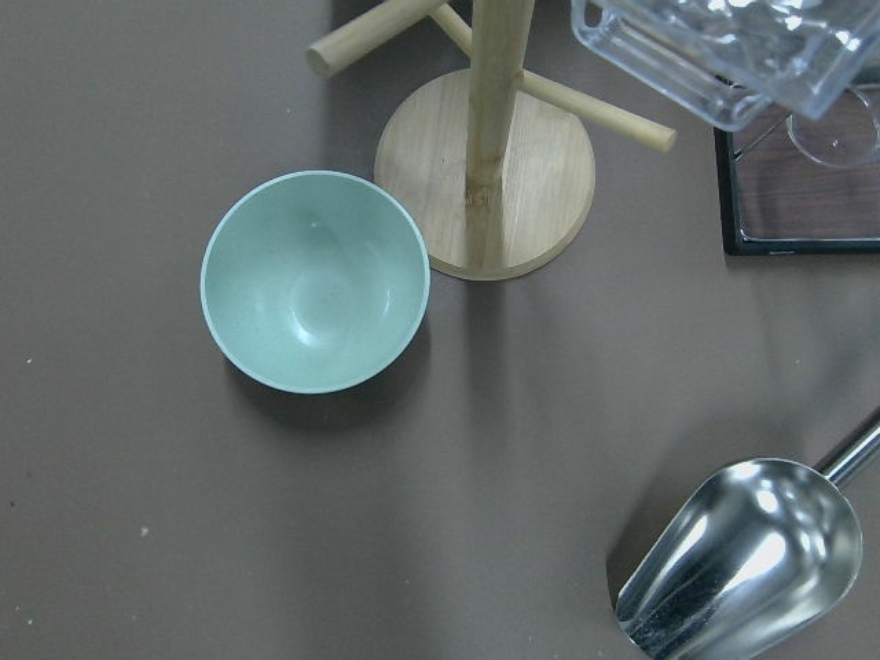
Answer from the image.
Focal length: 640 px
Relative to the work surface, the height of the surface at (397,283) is 25mm.
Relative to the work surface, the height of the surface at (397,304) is 23mm.
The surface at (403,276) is 34mm above the work surface.
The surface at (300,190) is 49mm above the work surface.
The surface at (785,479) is 32mm above the work surface.
